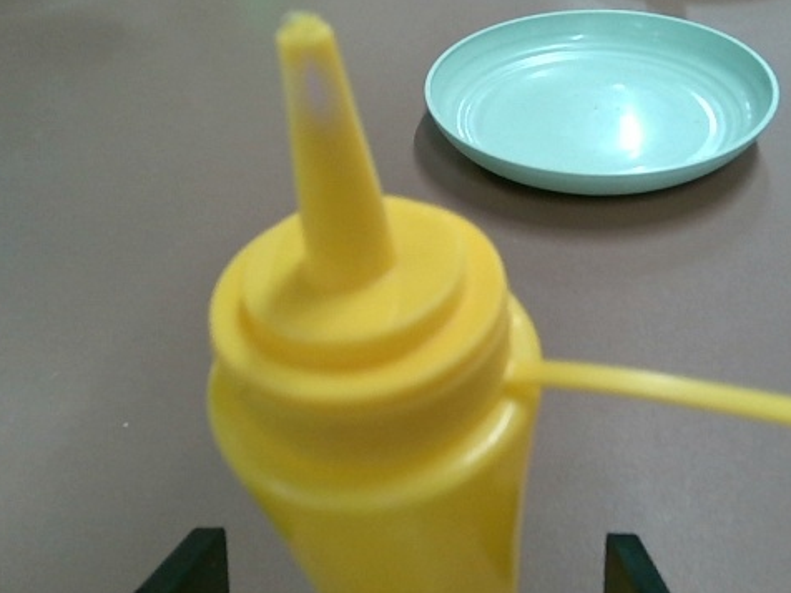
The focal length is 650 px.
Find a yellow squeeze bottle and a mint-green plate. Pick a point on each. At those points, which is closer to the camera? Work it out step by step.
Yellow squeeze bottle: at (369, 329), depth ≈ 7.0 cm
Mint-green plate: at (590, 102), depth ≈ 39.0 cm
Depths: 7.0 < 39.0
Closer: yellow squeeze bottle
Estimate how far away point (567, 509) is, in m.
0.215
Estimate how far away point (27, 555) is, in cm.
21.6
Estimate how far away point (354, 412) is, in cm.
6.8
